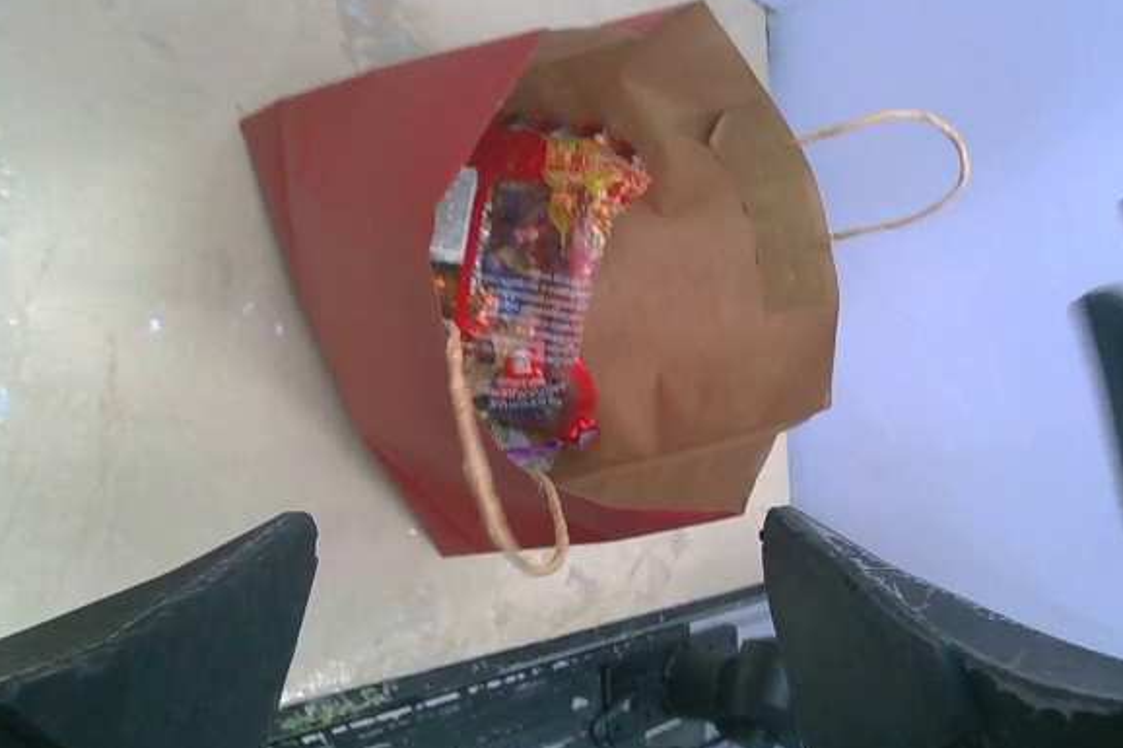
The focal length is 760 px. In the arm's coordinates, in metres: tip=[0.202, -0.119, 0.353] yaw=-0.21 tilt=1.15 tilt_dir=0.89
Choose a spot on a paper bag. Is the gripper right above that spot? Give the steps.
Paper bag: at (714, 296)
Where the gripper would land: (79, 496)
Error right in the picture ≈ 0.323 m
Error up in the picture ≈ 0.134 m
Picture right, in the arm's axes = (cos(yaw), sin(yaw)) = (cos(-0.21), sin(-0.21)) = (0.978, -0.208)
Picture up, in the arm's axes = (-sin(yaw), cos(yaw)) = (0.208, 0.978)
Move = error right * picture right + error up * picture up = 0.323 * (0.978, -0.208) + 0.134 * (0.208, 0.978) = (0.344, 0.064) m
Target = tip + move = (0.202, -0.119) + (0.344, 0.064) = (0.546, -0.055) m
Distance to move = sqrt(0.344^2 + 0.064^2) = 0.350 m
Lined up (within 0.02 m)? 0.350 >= 0.02, so no
